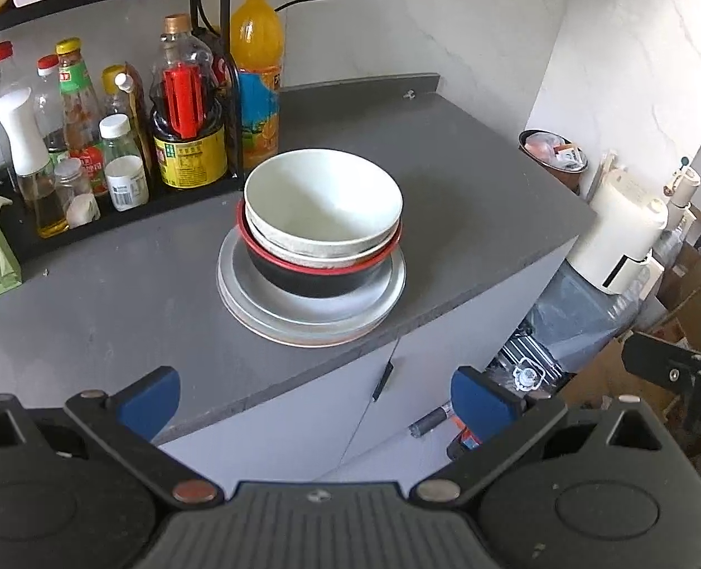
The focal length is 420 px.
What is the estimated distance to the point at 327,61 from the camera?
0.751 metres

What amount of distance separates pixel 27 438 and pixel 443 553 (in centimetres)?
7.7

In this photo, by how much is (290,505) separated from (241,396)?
0.358 metres

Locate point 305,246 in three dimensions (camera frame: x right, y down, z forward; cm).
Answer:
(-3.8, -3.2, 35.3)

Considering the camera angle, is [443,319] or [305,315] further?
[443,319]

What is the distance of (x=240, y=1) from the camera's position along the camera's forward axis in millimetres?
557

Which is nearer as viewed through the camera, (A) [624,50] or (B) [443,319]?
(B) [443,319]

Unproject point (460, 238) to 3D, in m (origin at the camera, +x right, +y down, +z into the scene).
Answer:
(0.162, -0.067, 0.595)

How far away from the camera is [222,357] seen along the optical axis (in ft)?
1.358

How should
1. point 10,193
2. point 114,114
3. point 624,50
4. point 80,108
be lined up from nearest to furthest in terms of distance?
point 80,108, point 114,114, point 10,193, point 624,50

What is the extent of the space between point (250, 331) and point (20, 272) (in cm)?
33.7

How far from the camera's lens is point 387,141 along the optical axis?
2.453 feet

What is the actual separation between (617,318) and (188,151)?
3.344 ft

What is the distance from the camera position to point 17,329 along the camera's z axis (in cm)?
37.6

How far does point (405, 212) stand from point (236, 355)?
33.3cm

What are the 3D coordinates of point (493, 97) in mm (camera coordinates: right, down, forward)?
(450, -567, 1132)

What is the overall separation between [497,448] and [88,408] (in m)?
0.089

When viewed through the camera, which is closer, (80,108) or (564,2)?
(80,108)

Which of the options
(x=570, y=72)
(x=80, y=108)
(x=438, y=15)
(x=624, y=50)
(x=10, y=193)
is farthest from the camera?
(x=570, y=72)

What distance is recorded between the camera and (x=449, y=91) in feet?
3.306

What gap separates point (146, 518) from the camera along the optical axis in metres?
0.050

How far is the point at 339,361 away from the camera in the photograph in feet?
1.496

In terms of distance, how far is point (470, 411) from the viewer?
124 millimetres
